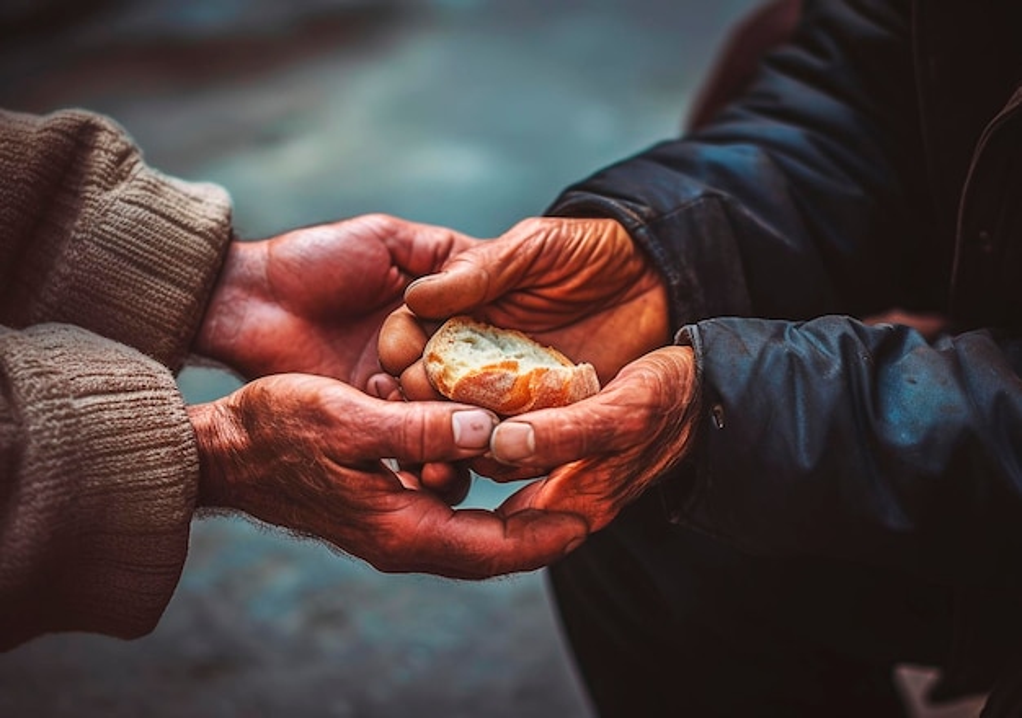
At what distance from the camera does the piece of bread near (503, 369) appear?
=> 72.7cm
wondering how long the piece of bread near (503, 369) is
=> 8.0cm
